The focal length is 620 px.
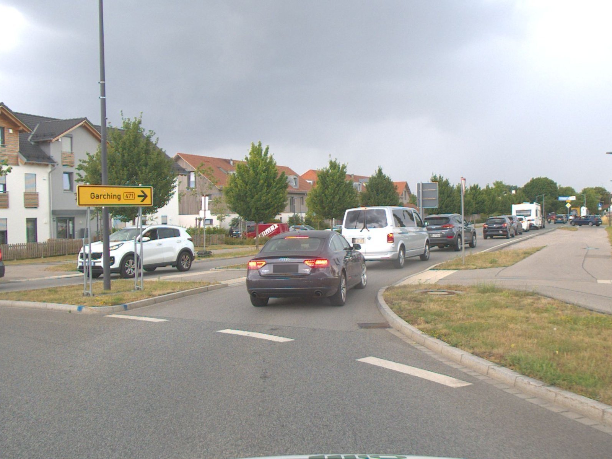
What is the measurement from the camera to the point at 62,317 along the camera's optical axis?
11.2 metres

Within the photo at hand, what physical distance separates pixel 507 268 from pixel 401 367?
1204 centimetres

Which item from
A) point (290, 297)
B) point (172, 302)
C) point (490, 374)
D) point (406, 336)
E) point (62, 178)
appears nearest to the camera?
point (490, 374)

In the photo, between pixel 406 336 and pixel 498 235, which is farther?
pixel 498 235

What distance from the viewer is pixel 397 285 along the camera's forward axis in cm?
1425

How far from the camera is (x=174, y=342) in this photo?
27.5 feet

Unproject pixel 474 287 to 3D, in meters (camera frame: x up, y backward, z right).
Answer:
(-1.17, -13.06, 3.59)

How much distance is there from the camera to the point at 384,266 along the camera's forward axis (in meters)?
20.9

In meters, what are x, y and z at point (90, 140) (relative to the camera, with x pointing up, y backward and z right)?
(6.45, -47.55, -16.40)

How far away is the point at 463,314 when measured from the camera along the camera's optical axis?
9671mm

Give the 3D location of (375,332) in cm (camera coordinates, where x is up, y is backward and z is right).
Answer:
(-142, -894, 101)

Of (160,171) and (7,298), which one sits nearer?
(7,298)

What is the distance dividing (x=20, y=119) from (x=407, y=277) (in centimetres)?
3391

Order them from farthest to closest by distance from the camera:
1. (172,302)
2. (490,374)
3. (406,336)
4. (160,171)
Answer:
(160,171)
(172,302)
(406,336)
(490,374)

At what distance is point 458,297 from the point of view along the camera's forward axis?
1149 cm

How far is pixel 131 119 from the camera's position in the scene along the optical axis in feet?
104

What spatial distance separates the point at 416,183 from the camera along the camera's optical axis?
239 ft

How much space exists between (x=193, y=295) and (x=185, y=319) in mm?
3944

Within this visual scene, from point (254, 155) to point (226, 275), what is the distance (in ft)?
76.6

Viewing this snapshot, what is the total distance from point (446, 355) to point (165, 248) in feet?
51.5

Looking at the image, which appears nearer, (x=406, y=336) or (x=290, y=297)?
(x=406, y=336)

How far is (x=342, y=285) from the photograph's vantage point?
11.7 metres

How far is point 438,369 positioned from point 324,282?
4.52 meters
